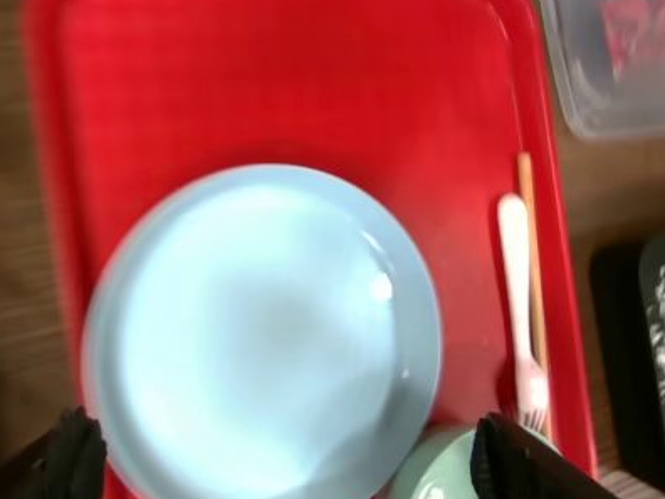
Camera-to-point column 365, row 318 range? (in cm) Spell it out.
Thirty-one centimetres

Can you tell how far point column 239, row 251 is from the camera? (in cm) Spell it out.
Twenty-eight centimetres

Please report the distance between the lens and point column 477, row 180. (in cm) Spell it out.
Thirty-five centimetres

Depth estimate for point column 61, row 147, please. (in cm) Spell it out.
Twenty-five centimetres

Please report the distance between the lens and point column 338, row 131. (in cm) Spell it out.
Thirty-one centimetres

